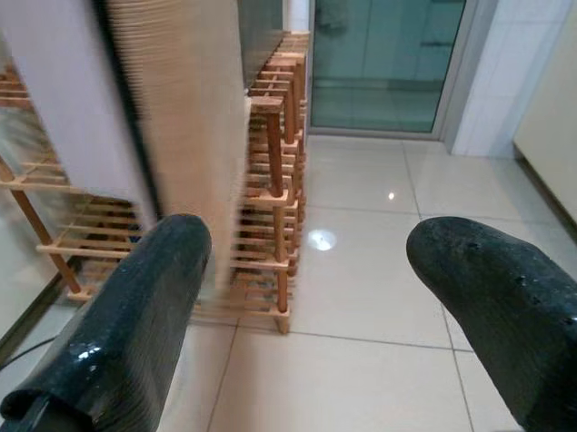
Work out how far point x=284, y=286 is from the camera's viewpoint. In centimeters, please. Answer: 79.7 cm.
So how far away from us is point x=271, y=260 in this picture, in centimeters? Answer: It's 77.9 cm away.
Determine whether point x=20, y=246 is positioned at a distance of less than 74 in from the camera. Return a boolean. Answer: true
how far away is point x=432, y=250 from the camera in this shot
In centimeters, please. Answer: About 9.1 cm from the camera.
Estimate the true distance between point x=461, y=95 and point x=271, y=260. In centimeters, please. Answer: I'd say 108.9 cm.
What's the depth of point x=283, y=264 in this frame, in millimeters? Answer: That's 761 mm.
